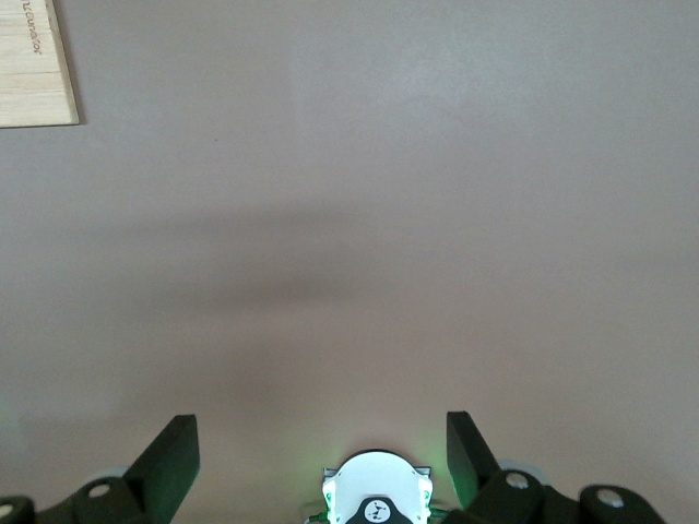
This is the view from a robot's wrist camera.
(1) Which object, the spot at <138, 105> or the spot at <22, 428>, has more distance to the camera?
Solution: the spot at <22, 428>
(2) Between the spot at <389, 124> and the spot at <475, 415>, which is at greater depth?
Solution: the spot at <475, 415>
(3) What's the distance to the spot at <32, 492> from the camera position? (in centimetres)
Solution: 76.5cm
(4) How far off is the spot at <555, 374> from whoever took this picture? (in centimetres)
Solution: 66.2cm
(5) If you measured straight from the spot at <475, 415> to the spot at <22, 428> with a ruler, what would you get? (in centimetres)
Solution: 77.3cm
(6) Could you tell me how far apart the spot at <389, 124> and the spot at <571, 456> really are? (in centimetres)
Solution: 62.0cm
